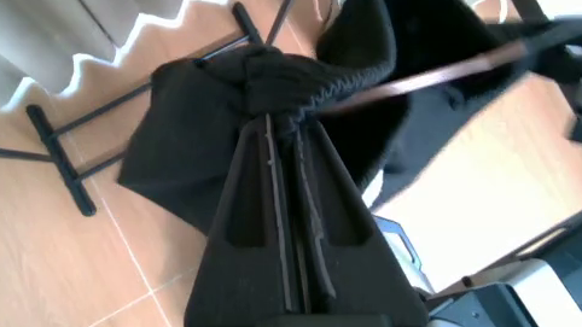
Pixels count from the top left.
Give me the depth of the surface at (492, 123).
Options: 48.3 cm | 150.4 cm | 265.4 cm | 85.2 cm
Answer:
150.4 cm
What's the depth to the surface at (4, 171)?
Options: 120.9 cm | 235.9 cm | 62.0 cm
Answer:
120.9 cm
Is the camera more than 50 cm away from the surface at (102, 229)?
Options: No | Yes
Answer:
Yes
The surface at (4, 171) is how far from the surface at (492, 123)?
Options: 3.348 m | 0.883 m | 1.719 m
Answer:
1.719 m
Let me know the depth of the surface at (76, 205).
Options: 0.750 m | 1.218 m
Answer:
1.218 m
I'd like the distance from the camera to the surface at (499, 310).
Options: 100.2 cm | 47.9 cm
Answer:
47.9 cm
